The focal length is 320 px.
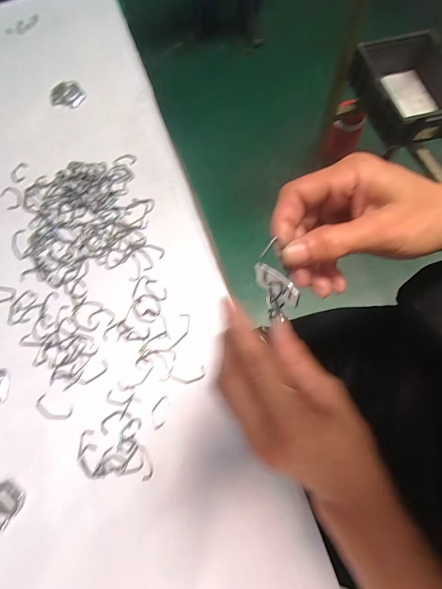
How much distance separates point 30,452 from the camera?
0.995 feet

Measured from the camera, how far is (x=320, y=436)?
0.533ft

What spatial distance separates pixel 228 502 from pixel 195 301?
0.195 meters

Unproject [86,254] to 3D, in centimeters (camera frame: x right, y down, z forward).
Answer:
(-16.4, -4.9, 38.4)

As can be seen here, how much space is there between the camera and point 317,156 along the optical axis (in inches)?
55.52

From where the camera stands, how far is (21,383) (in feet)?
1.085

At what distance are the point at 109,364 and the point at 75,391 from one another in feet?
0.135

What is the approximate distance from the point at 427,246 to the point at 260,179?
1.270 m

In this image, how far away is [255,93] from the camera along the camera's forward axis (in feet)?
5.836

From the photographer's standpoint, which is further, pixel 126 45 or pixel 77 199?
pixel 126 45

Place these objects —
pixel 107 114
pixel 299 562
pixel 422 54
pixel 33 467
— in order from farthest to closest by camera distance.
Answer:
pixel 422 54, pixel 107 114, pixel 33 467, pixel 299 562

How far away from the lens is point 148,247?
1.251ft

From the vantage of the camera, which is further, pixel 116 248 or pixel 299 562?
pixel 116 248

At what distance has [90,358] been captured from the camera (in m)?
0.337

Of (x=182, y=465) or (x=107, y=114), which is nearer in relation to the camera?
(x=182, y=465)

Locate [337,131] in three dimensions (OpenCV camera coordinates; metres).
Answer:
(0.481, -0.675, 1.302)

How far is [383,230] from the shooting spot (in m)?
0.172

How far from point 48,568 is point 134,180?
41.6 centimetres

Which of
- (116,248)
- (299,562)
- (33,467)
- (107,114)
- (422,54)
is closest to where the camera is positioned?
(299,562)

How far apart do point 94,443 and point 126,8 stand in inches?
78.60

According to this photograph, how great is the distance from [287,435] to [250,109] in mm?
2019

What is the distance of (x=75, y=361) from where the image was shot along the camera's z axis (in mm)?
336

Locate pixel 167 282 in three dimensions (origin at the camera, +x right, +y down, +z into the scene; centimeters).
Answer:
(-6.1, -1.4, 36.3)
